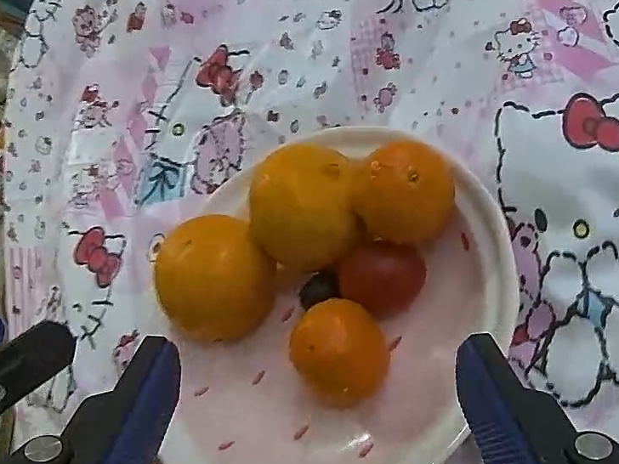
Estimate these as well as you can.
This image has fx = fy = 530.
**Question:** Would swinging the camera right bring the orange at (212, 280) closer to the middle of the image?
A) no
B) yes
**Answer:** A

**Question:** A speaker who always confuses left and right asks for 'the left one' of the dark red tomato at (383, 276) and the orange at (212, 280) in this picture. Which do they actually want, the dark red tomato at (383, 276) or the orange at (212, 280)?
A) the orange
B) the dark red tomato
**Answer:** B

